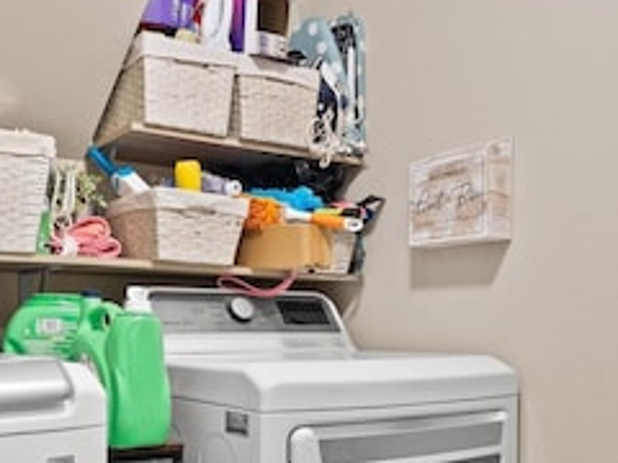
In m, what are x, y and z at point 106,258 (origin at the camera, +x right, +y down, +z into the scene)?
(-0.52, 0.07, 1.87)

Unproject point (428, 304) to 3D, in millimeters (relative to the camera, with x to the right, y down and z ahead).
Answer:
(318, 212, 2110)

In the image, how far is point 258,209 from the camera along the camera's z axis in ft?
6.75

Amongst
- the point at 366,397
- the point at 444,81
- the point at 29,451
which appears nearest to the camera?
the point at 29,451

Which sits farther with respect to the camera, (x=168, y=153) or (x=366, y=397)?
(x=168, y=153)

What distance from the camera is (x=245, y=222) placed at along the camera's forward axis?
2068 millimetres

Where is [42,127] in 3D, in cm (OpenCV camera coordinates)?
(-75, -29, 204)

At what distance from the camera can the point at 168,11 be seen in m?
2.05

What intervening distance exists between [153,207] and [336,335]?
27.6 inches

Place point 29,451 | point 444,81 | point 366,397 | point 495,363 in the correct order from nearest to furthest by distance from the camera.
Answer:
point 29,451, point 366,397, point 495,363, point 444,81

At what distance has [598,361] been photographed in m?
1.73

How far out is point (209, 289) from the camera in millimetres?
2068

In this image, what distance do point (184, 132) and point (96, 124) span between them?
31 cm

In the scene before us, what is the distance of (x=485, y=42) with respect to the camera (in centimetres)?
205

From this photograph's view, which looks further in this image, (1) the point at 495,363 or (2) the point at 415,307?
(2) the point at 415,307

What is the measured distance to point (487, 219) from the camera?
1.91m

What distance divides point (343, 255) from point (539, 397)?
0.69 meters

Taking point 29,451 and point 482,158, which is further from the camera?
point 482,158

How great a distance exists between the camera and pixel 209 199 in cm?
192

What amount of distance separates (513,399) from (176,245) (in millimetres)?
904

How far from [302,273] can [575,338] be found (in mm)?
726

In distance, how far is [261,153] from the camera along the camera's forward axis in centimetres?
219

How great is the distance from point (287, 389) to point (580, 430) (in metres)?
0.75
